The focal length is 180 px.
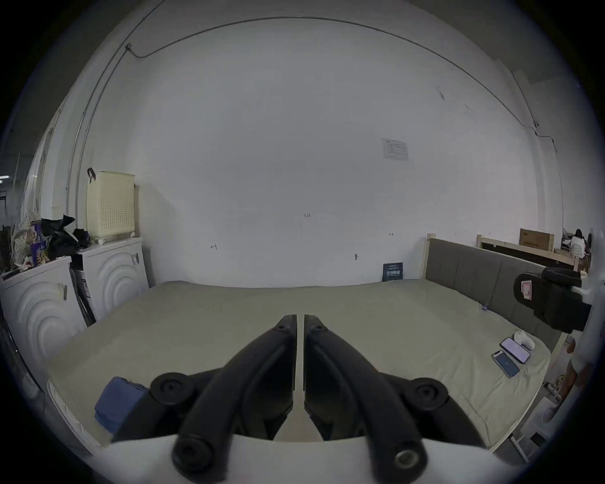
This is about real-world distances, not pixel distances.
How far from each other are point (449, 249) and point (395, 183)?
594 mm

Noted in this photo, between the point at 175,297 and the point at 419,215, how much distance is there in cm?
175.5

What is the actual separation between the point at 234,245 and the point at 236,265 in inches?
5.49

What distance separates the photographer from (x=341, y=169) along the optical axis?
3.627ft

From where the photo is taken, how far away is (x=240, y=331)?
637 millimetres

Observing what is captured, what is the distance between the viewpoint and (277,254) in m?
1.151

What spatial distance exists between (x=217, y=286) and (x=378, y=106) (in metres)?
1.789

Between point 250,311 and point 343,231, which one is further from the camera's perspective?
point 343,231

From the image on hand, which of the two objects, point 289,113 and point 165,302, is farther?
point 289,113

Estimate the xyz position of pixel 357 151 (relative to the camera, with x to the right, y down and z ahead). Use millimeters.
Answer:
(379, -629, 1092)

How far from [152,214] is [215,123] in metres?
0.833

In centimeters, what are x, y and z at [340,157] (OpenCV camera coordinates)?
(25.0, -57.3, 109.3)

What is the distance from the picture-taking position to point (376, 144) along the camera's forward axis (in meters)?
1.089

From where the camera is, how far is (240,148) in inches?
41.18

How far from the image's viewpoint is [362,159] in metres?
1.103

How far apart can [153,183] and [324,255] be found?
4.687ft

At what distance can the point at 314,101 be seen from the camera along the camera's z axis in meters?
1.020

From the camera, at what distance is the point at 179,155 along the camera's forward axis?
1017 millimetres

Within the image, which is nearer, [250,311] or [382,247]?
[250,311]

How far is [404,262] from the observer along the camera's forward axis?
121.5 centimetres

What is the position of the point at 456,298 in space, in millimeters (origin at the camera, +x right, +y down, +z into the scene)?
(861, 312, 729)
